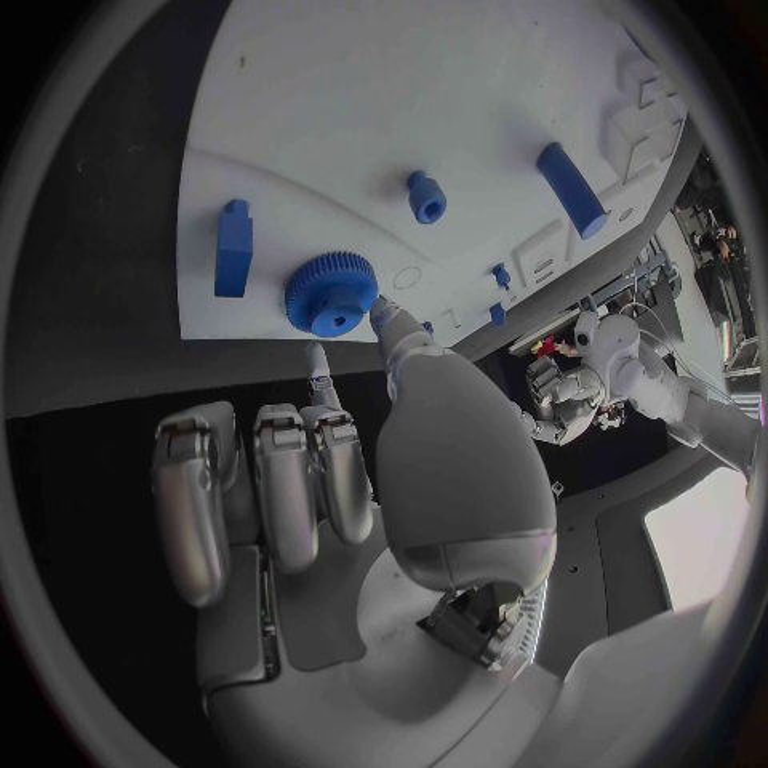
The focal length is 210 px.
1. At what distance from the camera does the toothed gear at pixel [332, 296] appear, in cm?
11.4 cm
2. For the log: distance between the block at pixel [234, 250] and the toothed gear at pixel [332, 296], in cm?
6.2 cm
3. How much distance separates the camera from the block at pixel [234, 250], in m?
0.056 m
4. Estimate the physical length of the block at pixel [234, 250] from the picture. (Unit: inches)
1.2 in
